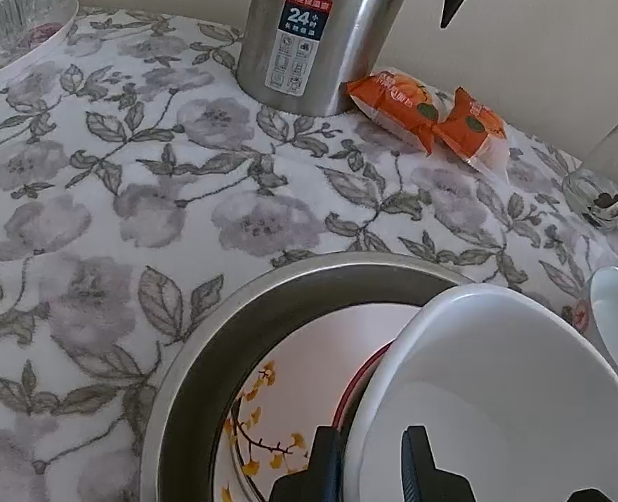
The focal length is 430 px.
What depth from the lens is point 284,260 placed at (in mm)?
288

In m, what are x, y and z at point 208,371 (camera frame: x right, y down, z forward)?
(-0.043, 0.049, 0.172)

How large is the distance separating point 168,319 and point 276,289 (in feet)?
0.275

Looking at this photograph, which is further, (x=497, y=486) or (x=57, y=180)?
(x=57, y=180)

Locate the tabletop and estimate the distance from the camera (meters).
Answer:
(20,240), 0.251 meters

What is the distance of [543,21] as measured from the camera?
40.4 cm

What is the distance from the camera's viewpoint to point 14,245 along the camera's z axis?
0.813ft

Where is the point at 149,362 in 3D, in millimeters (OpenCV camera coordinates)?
(-92, 59, 228)

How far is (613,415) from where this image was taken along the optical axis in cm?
12.1

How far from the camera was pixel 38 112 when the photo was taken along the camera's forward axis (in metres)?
0.327

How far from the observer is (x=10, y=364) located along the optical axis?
20.6 centimetres

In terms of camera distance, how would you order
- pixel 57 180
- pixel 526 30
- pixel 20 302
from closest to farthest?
pixel 20 302, pixel 57 180, pixel 526 30

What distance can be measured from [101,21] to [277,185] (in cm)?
35.4

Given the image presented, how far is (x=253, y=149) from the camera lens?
344 mm

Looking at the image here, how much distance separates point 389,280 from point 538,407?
10.1 cm

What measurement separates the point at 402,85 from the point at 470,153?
3.54 inches

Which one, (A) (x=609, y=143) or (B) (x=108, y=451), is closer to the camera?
(B) (x=108, y=451)

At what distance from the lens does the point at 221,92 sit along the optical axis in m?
0.381
